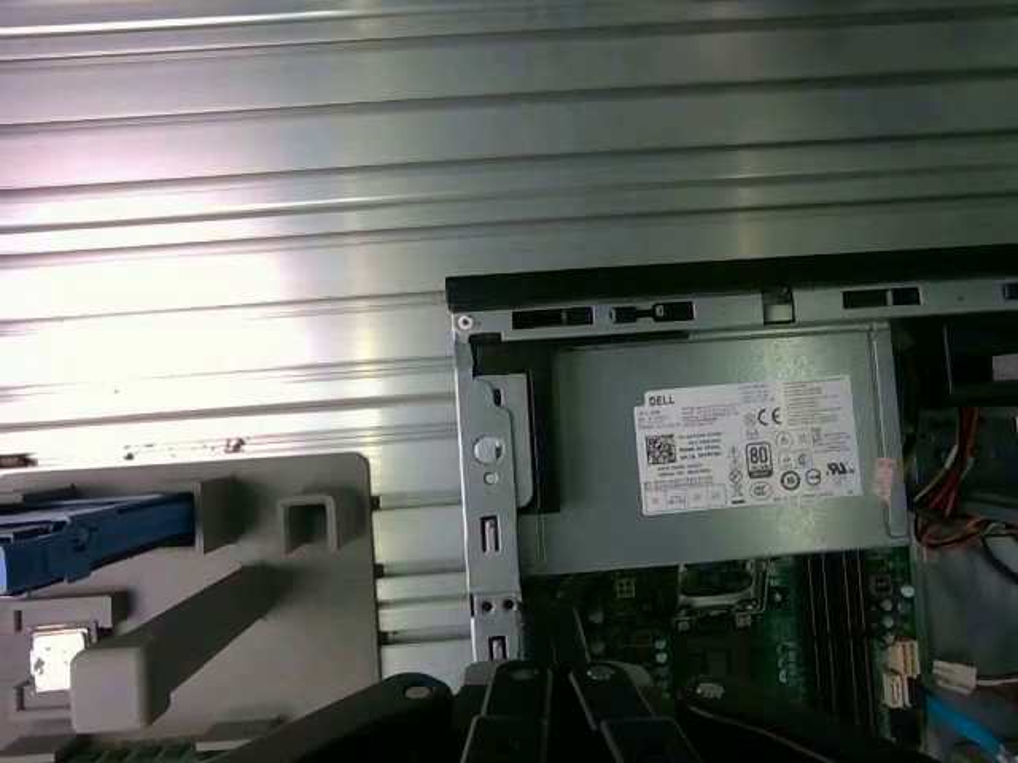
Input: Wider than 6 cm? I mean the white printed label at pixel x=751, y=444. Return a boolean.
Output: False
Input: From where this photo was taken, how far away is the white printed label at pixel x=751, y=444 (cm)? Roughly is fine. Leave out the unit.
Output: 22
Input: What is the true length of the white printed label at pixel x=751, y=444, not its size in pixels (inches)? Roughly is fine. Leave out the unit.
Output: 3
